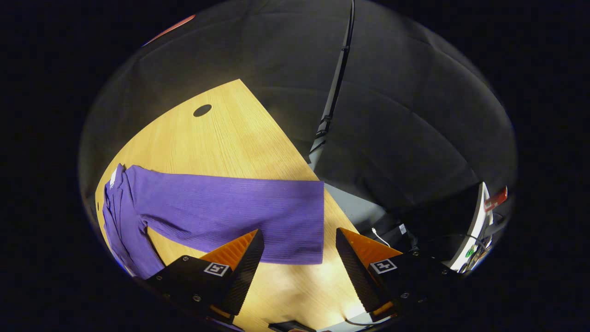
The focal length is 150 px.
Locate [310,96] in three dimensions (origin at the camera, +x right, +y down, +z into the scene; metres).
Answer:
(0.062, -0.335, 0.524)

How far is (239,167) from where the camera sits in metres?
0.222

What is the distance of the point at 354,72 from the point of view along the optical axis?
398 millimetres

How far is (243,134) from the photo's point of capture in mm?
257

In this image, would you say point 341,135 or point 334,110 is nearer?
point 334,110

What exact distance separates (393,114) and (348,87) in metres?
0.208

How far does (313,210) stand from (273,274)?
115mm

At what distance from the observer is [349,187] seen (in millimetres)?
896

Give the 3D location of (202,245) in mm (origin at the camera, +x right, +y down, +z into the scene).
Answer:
(-131, 118, 153)

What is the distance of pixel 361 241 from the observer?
108mm

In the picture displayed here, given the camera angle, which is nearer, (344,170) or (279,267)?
(279,267)

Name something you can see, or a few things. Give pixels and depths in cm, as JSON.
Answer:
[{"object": "table", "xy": [221, 138], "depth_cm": 25.3}, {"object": "dark pole", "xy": [329, 106], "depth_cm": 62.6}, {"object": "cuff", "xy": [309, 221], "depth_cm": 18.0}]

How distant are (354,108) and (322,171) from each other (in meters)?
0.585

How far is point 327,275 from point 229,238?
0.142m

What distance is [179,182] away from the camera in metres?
0.206

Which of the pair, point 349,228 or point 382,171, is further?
point 382,171

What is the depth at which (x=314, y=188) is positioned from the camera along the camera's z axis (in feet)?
0.664

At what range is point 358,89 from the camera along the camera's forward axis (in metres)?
0.447
